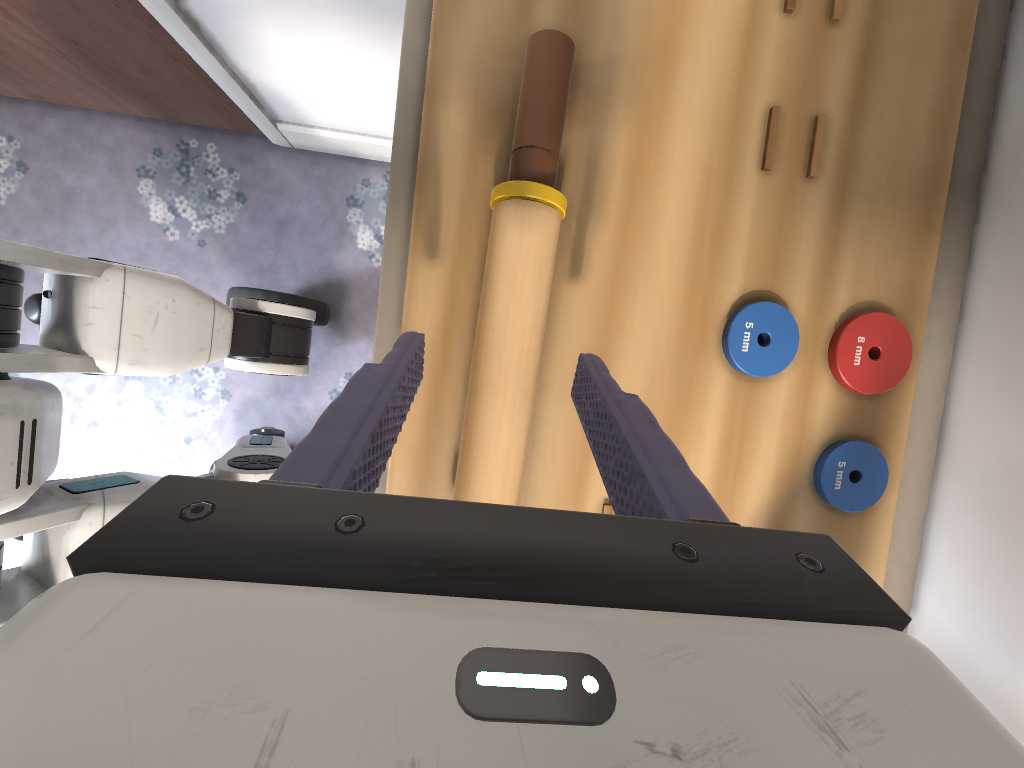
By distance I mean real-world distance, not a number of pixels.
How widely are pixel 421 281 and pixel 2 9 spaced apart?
1.06 m

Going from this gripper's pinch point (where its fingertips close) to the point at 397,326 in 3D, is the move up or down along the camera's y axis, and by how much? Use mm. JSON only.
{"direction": "up", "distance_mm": 28}

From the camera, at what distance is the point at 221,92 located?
86.3 centimetres

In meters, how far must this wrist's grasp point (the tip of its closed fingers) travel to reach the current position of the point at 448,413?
0.07

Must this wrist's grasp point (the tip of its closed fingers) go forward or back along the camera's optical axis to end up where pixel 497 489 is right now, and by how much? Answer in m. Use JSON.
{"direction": "forward", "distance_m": 0.022}

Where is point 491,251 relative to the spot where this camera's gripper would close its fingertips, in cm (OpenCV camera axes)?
(-0.6, -6.5, 2.4)

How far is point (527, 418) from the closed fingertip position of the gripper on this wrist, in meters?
0.04

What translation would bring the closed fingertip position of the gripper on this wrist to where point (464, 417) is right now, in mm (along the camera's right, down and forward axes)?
(-22, 29, 35)

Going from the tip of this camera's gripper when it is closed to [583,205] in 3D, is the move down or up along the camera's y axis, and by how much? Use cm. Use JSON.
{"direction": "up", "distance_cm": 10.4}

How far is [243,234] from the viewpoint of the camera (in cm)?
104.5

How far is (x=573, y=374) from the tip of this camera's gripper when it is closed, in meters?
0.08

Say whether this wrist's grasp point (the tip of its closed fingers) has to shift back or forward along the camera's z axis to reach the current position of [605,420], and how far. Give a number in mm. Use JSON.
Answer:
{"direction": "back", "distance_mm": 53}

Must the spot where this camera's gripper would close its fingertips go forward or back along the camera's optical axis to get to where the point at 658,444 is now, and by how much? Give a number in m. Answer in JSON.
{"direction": "back", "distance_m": 0.078}

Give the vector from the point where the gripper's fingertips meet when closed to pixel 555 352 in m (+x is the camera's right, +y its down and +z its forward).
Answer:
(0.034, -0.011, 0.060)

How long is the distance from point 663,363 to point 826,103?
0.665 ft

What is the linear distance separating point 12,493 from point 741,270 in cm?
63.1

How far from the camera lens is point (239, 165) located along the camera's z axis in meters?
1.03

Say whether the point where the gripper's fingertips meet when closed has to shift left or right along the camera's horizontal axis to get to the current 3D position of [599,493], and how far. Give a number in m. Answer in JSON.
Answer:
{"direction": "right", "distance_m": 0.064}

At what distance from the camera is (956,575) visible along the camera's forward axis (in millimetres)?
294

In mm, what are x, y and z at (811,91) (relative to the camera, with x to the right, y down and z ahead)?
(197, -192, 272)
